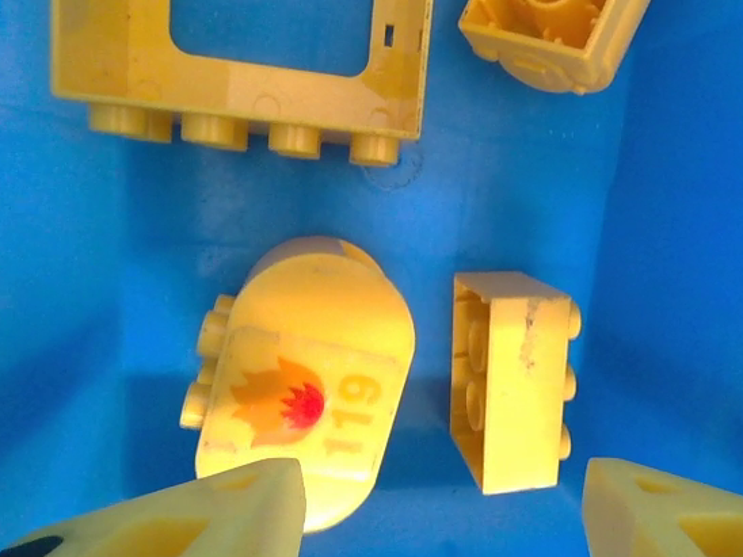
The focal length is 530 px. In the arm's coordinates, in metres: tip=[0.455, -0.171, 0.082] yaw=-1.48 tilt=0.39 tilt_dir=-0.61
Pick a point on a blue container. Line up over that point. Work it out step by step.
Blue container: pixel (688, 198)
Spot straight below the gripper: (390, 383)
Offset right in the image ≈ 0.064 m
Offset up in the image ≈ 0.050 m
Image right, in the arm's axes = (cos(yaw), sin(yaw)) = (cos(-1.48), sin(-1.48)) = (0.091, -0.996)
Image up, in the arm's axes = (-sin(yaw), cos(yaw)) = (0.996, 0.091)
Move = offset right × image right + offset up × image up = 0.064 × (0.091, -0.996) + 0.050 × (0.996, 0.091) = (0.056, -0.059) m
Target = tip + move = (0.455, -0.171) + (0.056, -0.059) = (0.511, -0.230) m
Length of the move = √(0.056² + (-0.059)²) = 0.081 m
Lined up to begin with (within 0.02 m)? 0.081 ≥ 0.02, so no
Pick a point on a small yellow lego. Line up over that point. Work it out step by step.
Small yellow lego: pixel (308, 354)
Spot straight below the gripper: (390, 383)
Offset right in the image ≈ -0.022 m
Offset up in the image ≈ 0.019 m
Image right, in the arm's axes = (cos(yaw), sin(yaw)) = (cos(-1.48), sin(-1.48)) = (0.091, -0.996)
Image up, in the arm's axes = (-sin(yaw), cos(yaw)) = (0.996, 0.091)
Move = offset right × image right + offset up × image up = -0.022 × (0.091, -0.996) + 0.019 × (0.996, 0.091) = (0.017, 0.024) m
Target = tip + move = (0.455, -0.171) + (0.017, 0.024) = (0.472, -0.147) m
Length of the move = √(0.017² + 0.024²) = 0.029 m
Lined up to begin with (within 0.02 m)? 0.029 ≥ 0.02, so no
